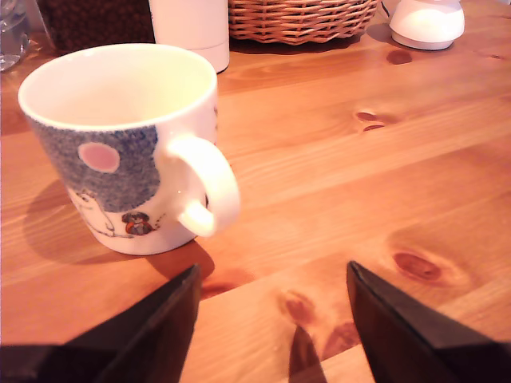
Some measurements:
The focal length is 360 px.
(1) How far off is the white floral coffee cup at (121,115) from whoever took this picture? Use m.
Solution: The white floral coffee cup at (121,115) sits about 0.186 m away.
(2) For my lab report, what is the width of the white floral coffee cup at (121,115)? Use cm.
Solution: Around 6.6 cm, I'd say.
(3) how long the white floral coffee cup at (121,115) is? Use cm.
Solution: Approximately 10.2 cm.
